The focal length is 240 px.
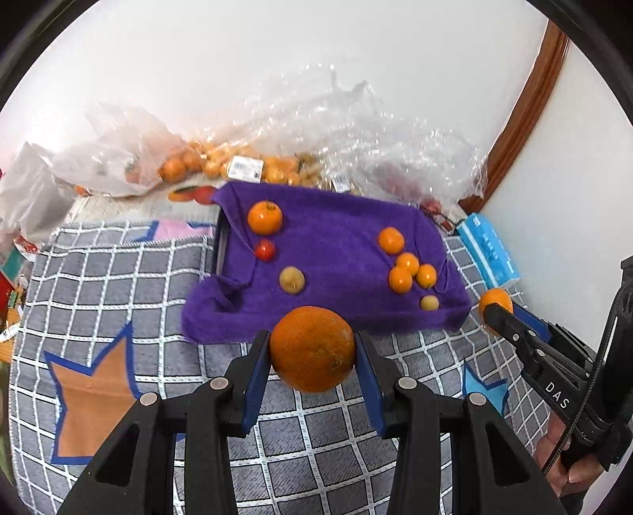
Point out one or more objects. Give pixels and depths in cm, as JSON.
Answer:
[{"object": "purple towel", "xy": [336, 246], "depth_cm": 32.9}, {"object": "grey checked blanket", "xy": [118, 285], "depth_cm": 20.9}, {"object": "small red fruit", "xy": [264, 249], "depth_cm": 26.7}, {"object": "yellowish fruit", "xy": [291, 279], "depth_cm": 24.9}, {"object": "mandarin", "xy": [265, 217], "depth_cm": 28.0}, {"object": "round orange", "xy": [312, 349], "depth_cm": 10.0}]

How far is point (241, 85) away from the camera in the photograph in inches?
12.26

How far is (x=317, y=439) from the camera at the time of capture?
180mm

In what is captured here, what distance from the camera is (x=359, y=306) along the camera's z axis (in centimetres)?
27.9

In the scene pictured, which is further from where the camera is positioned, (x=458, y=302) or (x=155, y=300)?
(x=458, y=302)

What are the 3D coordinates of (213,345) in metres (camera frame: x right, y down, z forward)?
(-0.092, 0.066, 0.210)

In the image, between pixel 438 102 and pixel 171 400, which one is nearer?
pixel 171 400

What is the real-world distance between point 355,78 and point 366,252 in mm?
328

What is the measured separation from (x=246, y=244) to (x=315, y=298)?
0.330 ft

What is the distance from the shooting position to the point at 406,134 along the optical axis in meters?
0.305

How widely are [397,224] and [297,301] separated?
23.1cm

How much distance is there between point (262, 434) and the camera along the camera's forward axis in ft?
0.562

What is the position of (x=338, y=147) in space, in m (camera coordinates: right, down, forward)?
(0.044, -0.211, 0.362)

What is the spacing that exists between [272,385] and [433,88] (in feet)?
1.939

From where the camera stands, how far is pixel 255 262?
0.273 m

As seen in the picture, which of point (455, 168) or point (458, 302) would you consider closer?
point (458, 302)

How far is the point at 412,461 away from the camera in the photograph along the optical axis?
0.044m

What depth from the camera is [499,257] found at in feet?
1.149
